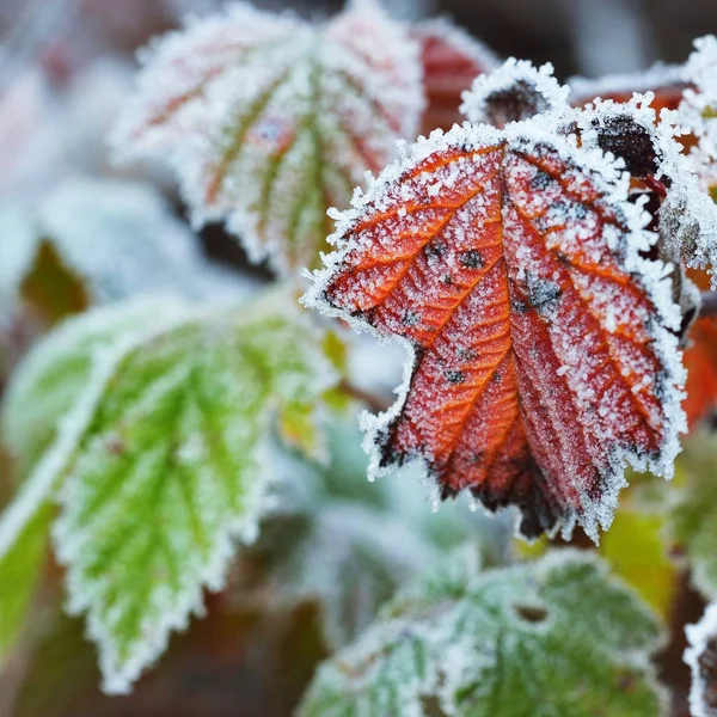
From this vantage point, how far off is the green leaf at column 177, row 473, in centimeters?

21.3 centimeters, roughly.

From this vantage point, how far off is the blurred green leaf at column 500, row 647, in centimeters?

19.7 centimeters, roughly.

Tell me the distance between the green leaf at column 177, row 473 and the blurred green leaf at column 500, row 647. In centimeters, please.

It's about 5.4 centimeters.

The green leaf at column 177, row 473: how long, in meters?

I make the green leaf at column 177, row 473 about 0.064 meters.

